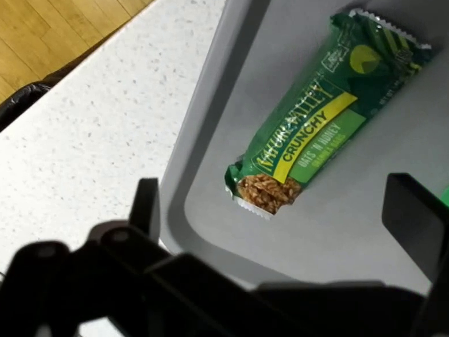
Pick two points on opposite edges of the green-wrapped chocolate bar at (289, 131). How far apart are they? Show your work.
Real size ≈ 13.0 cm
Edges: (231, 192), (392, 26)
Size in pixels = √((392 − 231)² + (192 − 26)²) = 231 px
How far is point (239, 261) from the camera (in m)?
0.337
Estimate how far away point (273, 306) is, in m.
0.080
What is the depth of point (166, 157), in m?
0.301
